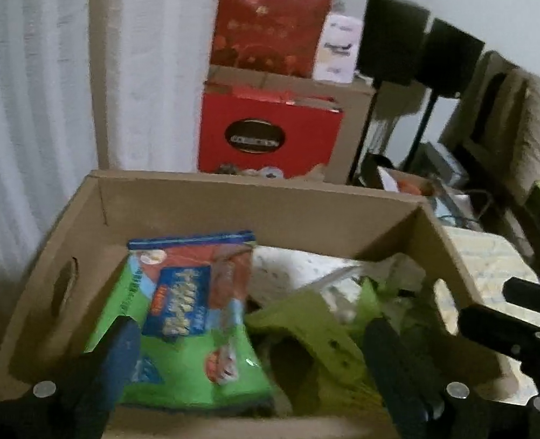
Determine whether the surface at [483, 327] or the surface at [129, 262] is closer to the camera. the surface at [483, 327]
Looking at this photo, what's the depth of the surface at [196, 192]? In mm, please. 309 mm
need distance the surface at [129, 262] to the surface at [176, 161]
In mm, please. 229 mm
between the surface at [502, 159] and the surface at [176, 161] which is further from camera the surface at [502, 159]
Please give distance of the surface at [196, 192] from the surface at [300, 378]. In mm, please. 192 mm
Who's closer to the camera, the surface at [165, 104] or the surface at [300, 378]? the surface at [300, 378]
